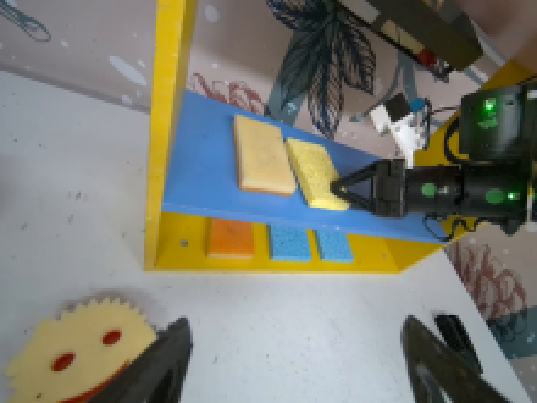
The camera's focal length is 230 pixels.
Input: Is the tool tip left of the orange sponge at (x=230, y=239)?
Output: No.
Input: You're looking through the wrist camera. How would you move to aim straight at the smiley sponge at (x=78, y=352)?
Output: Left 7.8 inches, down 4.9 inches.
